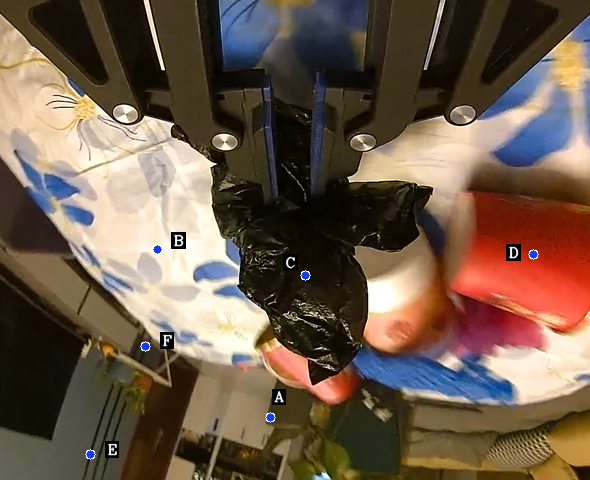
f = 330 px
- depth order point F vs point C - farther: Point F
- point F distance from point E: 1.23 m
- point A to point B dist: 2.02 m
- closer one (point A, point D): Point D
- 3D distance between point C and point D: 0.10 m
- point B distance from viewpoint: 0.25 m
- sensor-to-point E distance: 1.96 m
